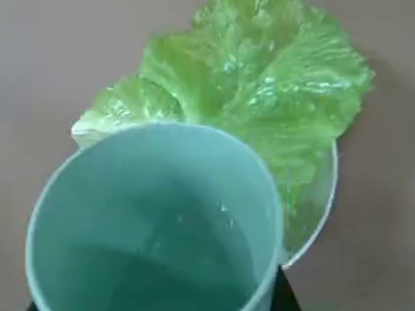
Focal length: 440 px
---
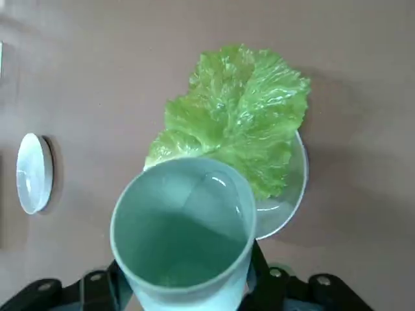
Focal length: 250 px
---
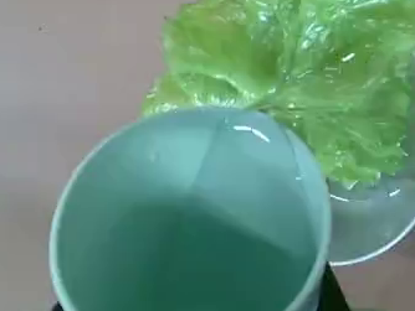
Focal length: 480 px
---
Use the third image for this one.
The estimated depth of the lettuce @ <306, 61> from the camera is 0.194 m.
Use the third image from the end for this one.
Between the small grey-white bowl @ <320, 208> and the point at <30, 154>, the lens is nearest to the small grey-white bowl @ <320, 208>.
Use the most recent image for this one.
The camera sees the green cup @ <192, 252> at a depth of 0.173 m.
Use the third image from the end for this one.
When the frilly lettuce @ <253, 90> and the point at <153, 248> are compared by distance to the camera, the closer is the point at <153, 248>.
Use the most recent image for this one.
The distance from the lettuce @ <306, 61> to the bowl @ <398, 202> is 0.068 m.
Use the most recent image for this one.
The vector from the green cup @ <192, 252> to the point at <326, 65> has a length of 0.088 m.
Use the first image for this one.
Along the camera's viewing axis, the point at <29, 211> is 0.363 m out.
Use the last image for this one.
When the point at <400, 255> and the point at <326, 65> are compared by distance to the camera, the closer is the point at <326, 65>.
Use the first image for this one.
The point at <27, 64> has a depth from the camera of 0.399 m.
